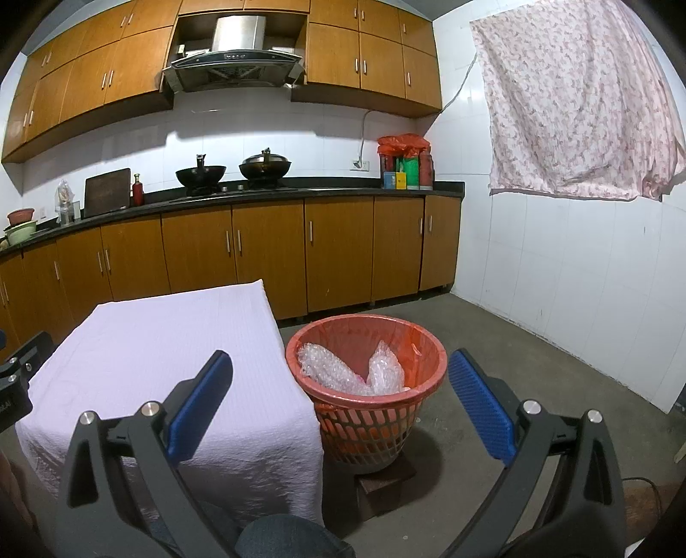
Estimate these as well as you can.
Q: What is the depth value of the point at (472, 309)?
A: It's about 66.3 in away.
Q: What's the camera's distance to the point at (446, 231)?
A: The depth is 68.7 in.
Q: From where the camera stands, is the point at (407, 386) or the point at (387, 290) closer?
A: The point at (407, 386) is closest.
